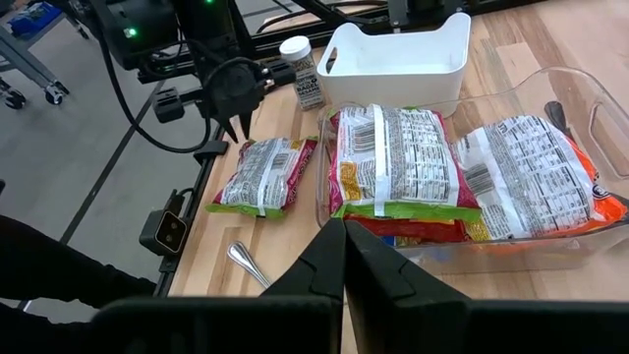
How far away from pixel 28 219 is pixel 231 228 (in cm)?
231.8

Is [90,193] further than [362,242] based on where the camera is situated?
Yes

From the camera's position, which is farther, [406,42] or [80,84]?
[80,84]

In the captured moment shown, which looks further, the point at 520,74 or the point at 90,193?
the point at 90,193

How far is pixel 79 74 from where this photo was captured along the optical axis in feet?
10.493

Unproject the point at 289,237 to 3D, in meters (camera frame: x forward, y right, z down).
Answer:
(0.394, -0.032, 0.072)

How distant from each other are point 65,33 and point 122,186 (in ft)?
11.216

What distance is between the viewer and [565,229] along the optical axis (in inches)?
9.54

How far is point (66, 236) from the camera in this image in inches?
70.88

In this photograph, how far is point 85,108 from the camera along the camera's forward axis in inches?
106.40

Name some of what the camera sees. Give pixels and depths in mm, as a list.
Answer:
- spice shaker (306, 73): 456 mm

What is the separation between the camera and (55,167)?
227.8cm

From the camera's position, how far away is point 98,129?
243.8cm

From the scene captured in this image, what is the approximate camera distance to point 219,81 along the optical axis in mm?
350

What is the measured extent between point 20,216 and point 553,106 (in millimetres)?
2762

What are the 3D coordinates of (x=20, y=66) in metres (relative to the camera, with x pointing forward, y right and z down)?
(2.625, -2.447, -0.933)

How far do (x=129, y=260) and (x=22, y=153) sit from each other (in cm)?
180.0

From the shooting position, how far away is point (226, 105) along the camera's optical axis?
35.7 cm
